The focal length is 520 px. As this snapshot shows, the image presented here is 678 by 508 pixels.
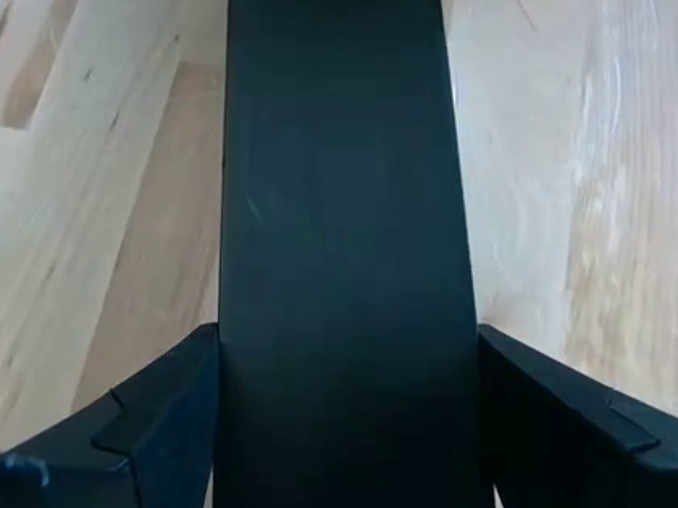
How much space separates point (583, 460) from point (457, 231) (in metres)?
0.052

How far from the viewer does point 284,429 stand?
0.315ft

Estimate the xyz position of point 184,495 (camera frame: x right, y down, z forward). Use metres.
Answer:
(-0.022, 0.035, 0.074)

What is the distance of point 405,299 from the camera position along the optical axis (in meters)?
0.105

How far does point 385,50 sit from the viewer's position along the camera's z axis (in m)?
0.122

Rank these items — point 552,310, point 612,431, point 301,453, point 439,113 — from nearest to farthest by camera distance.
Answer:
point 612,431 → point 301,453 → point 439,113 → point 552,310

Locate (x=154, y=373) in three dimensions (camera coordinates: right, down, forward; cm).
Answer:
(-2.8, 1.8, 7.7)

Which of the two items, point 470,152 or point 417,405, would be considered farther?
point 470,152

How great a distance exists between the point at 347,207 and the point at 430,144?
2.3 centimetres

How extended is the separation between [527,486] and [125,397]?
0.200 ft

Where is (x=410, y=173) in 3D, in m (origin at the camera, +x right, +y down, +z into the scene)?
(0.015, -0.017, 0.113)

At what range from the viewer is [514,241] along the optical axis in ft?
0.472

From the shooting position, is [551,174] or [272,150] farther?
[551,174]

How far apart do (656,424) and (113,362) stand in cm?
11.9

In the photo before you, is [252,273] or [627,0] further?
[627,0]

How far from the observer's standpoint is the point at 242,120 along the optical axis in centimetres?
11.4

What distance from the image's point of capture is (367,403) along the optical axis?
98 millimetres

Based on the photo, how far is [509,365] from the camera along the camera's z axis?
0.286ft

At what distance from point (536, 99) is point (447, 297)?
0.265 feet

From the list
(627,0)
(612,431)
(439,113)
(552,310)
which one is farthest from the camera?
(627,0)

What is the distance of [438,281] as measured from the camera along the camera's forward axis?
0.348 feet

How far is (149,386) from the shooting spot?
72mm

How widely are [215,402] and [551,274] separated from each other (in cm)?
9.6
